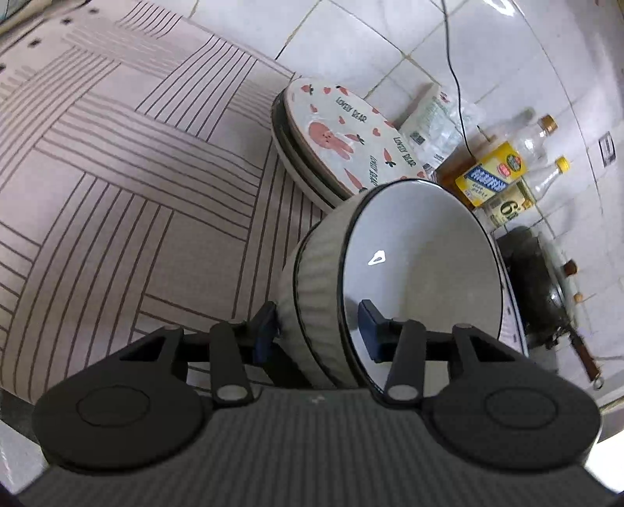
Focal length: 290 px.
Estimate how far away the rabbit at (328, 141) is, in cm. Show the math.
True span: about 5.4 cm
Edges: (309, 125), (350, 158)
Span in the image = sqrt((350 - 309)^2 + (158 - 125)^2) = 53 px
Distance = focal length * true span / span in the image = 290 * 5.4 / 53 = 29.5 cm
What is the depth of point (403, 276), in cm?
18.3
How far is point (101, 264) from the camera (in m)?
0.133
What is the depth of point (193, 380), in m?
0.133
